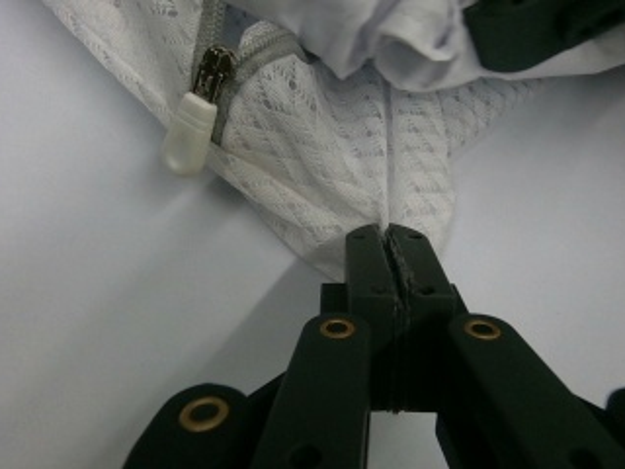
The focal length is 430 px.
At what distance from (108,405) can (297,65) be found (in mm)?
97

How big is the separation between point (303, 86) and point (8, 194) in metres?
0.083

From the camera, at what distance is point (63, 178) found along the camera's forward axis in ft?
0.397

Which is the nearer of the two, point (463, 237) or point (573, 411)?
point (573, 411)

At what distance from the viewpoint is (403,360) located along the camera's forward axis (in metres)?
0.072

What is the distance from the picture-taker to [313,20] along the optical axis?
0.109 metres

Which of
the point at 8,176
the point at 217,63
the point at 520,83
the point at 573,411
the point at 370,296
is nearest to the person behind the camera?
the point at 573,411

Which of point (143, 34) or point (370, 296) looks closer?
point (370, 296)

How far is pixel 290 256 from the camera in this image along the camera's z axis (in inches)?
4.47

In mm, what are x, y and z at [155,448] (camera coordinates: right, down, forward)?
(-18, 24, 50)

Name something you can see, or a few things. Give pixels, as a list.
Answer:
- mesh bag (342, 147)

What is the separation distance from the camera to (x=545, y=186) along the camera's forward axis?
5.33 inches

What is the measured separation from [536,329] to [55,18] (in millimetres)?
176

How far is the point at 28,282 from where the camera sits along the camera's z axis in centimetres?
11.0

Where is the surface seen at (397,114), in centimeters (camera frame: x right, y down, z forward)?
(2.3, -3.3, 11.4)

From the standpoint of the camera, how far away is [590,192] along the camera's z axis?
0.450 feet

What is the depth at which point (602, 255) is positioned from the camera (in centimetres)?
12.9

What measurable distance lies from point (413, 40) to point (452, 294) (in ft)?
0.232
